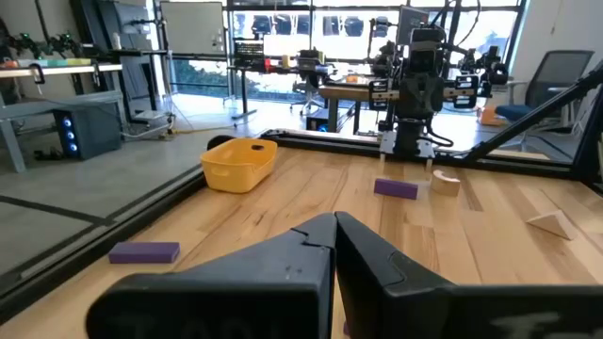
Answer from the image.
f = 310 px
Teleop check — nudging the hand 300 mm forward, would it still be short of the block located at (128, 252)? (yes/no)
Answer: No
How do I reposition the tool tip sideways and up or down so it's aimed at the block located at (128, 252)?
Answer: Left 220 mm / down 157 mm
